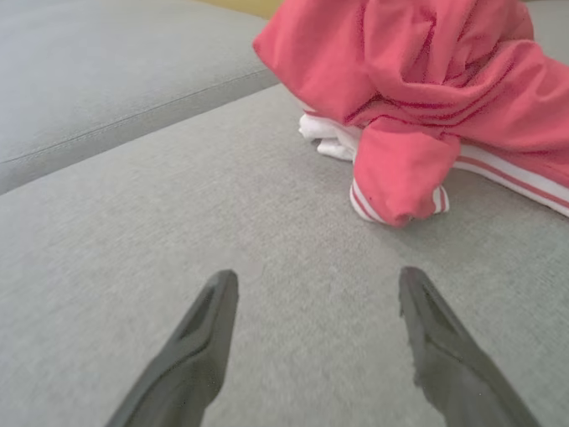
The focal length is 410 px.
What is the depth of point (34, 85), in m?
0.594
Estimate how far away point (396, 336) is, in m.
0.174
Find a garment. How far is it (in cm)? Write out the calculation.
Position in the image: (449, 85)
Edges: (349, 197), (538, 44)
Size in the image = sqrt((538 - 349)**2 + (197 - 44)**2) = 243 px
Real size ~ 12.0 cm
Depth = focal length * real size / size in the image = 410 * 12.0 / 243 = 20.2 cm
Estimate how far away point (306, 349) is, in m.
0.173
